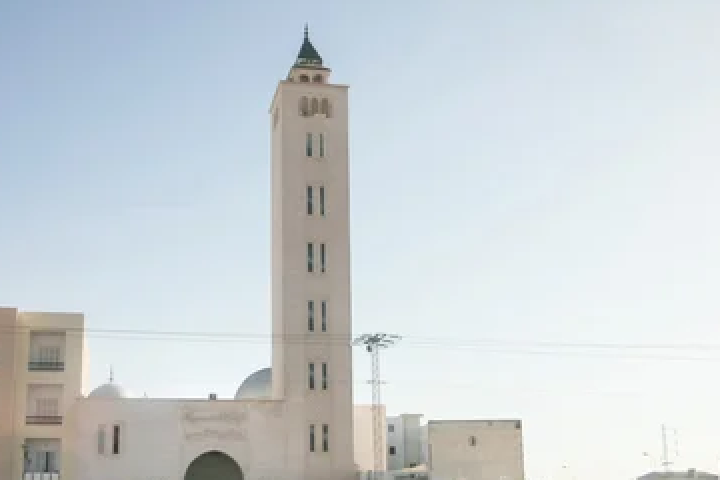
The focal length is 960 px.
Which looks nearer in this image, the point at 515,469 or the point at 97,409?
the point at 97,409

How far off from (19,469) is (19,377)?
190 inches

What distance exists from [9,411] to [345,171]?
963 inches

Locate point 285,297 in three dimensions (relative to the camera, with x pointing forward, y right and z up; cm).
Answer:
(5642, -445, -337)

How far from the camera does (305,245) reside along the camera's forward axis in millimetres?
57686

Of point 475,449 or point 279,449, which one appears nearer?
point 279,449

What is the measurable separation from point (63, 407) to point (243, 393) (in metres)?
17.2

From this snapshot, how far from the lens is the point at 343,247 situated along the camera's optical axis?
2291 inches

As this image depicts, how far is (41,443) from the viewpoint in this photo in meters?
50.3

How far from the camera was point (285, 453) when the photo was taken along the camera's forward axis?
5457cm

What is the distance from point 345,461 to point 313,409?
11.5ft

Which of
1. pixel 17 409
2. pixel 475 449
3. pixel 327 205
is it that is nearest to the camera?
pixel 17 409

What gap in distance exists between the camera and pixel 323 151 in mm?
59699

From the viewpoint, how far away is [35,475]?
48936 millimetres

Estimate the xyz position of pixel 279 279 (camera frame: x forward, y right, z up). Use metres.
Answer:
(57.93, -4.93, -2.37)

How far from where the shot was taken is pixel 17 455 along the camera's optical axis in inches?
1911

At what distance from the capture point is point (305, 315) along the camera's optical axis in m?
56.6

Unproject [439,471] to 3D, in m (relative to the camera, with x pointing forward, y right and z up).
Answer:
(68.19, 5.59, -16.44)

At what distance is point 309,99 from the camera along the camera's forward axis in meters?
60.7

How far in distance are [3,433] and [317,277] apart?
786 inches

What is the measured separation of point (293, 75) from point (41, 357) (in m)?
24.4

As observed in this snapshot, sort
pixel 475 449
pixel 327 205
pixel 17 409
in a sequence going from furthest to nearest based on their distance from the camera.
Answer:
pixel 475 449
pixel 327 205
pixel 17 409
